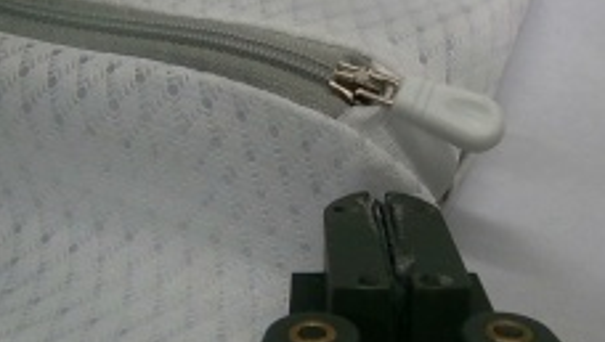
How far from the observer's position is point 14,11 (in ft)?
0.366

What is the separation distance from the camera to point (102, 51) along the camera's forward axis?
10.2 cm

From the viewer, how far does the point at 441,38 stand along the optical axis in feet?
0.361

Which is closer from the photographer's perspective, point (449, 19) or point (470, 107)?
point (470, 107)

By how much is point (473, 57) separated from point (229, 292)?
6.5 centimetres

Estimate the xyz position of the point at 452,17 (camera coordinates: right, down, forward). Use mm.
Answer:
(30, -31, 117)

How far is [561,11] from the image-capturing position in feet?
0.470

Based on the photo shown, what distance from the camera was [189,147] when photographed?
0.324 feet

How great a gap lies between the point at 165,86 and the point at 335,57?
0.092 ft

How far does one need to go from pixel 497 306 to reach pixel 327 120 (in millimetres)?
48

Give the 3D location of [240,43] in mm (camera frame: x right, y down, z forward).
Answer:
(-10, -21, 98)

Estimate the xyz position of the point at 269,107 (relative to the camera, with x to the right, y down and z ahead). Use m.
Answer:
(-0.005, -0.010, 0.094)

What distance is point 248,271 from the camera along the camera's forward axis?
0.328 feet

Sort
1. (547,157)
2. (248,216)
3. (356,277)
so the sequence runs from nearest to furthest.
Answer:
(356,277) → (248,216) → (547,157)

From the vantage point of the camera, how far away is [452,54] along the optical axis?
10.8 centimetres

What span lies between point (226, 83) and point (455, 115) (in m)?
0.036

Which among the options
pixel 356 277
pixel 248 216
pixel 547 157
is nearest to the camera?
pixel 356 277

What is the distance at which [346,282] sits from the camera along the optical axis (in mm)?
73

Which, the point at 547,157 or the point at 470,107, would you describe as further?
the point at 547,157

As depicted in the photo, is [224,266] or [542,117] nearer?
[224,266]

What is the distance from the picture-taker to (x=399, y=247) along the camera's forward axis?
0.082 m

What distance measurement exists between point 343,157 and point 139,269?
0.138 ft

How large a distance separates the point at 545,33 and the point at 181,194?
0.317 ft
